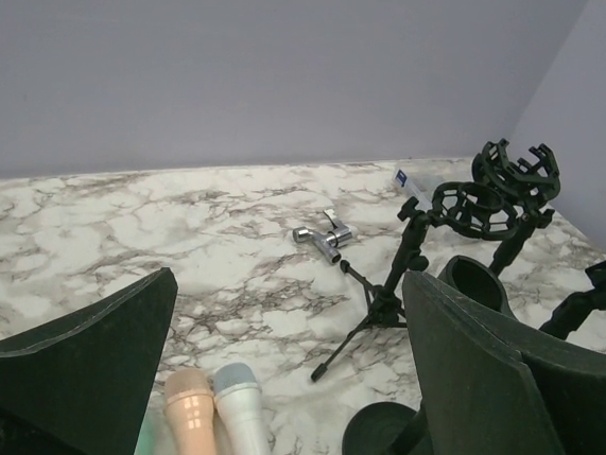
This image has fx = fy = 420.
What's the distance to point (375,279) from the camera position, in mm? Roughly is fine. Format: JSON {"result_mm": 614}
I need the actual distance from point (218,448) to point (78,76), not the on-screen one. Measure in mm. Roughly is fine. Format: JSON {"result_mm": 522}
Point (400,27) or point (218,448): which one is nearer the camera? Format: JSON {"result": "point (218,448)"}
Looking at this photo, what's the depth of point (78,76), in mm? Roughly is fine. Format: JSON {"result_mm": 588}
